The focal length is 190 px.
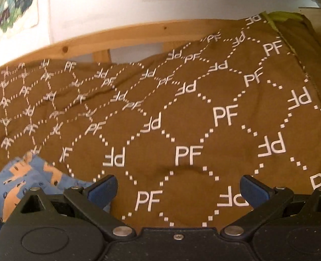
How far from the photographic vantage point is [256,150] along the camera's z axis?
0.20 meters

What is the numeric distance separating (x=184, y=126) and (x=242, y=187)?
0.14 m

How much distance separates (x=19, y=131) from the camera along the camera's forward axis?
1.178 feet

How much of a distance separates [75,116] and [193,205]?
0.954ft

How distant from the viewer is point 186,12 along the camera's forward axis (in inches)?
17.95

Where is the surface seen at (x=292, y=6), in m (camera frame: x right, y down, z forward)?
(0.399, -0.390, 0.387)

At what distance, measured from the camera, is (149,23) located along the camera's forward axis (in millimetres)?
426

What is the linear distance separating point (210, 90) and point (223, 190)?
0.464 ft

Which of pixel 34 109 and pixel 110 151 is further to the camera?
pixel 34 109

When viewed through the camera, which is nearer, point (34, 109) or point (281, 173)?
point (281, 173)

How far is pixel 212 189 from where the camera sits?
195 millimetres

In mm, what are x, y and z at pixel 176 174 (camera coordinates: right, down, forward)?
(19, 52, 220)

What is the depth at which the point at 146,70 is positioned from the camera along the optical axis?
0.41 metres

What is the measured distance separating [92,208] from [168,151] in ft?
0.55

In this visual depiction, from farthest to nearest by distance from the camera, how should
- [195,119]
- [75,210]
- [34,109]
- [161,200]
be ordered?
[34,109]
[195,119]
[161,200]
[75,210]

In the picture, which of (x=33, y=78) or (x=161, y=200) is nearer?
(x=161, y=200)

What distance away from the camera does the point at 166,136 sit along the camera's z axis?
24.7 cm

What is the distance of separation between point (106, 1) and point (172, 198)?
0.55 metres

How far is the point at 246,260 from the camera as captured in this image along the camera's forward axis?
0.04m

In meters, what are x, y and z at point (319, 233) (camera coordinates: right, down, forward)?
(0.053, 0.036, 0.040)

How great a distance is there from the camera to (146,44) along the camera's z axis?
18.18 inches

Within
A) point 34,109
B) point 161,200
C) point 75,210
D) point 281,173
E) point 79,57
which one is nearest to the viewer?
point 75,210

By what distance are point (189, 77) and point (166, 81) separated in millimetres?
55
